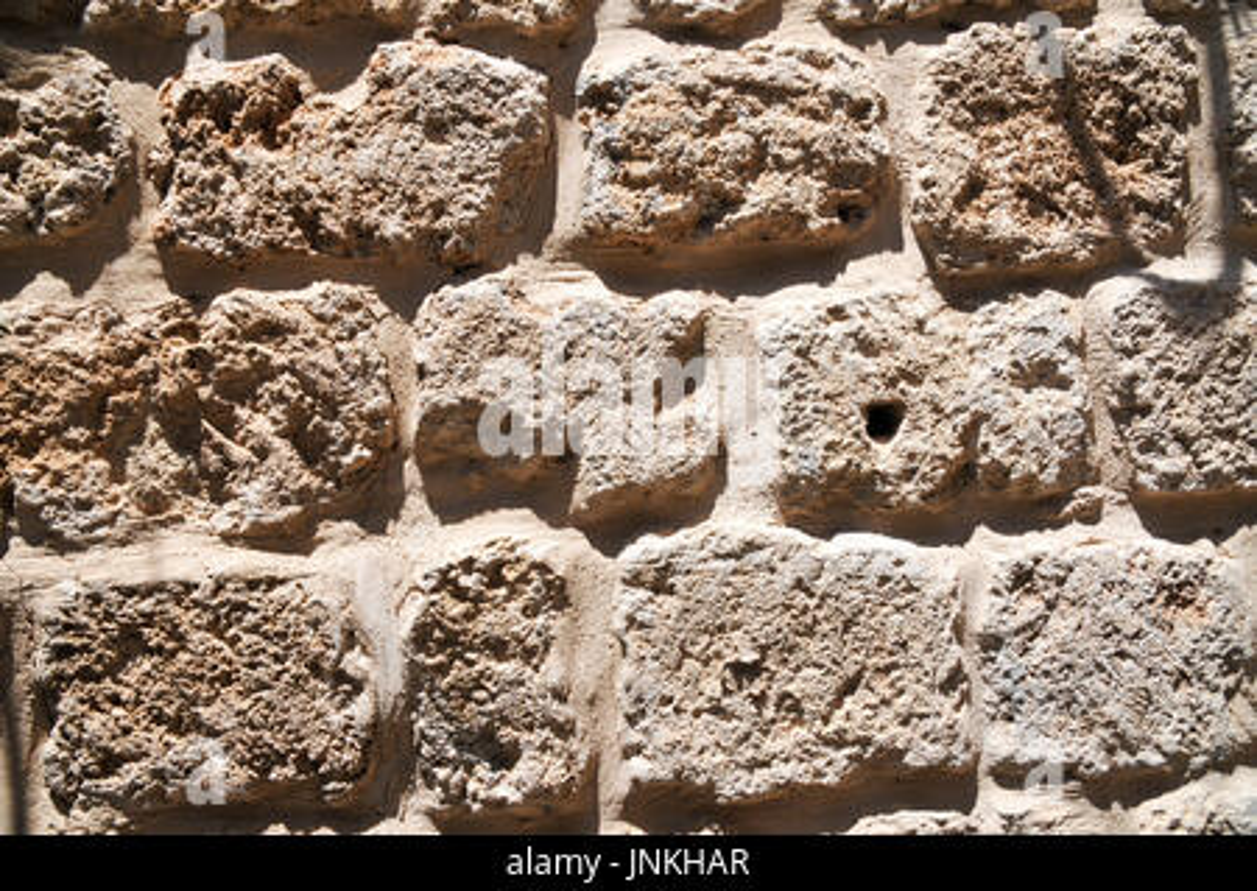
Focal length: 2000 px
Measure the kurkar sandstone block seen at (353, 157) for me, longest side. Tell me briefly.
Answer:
That's around 0.41m.
